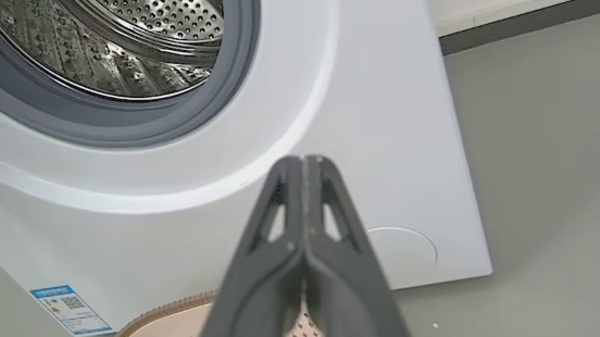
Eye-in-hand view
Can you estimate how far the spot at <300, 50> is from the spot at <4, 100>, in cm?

32.8 cm

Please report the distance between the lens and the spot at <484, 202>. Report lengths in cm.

78.6 cm

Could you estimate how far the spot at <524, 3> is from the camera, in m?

1.017 m

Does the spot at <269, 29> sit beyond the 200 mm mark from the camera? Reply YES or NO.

YES

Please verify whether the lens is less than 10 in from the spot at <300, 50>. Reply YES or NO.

NO

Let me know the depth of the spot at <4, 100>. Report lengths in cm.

56.9 cm

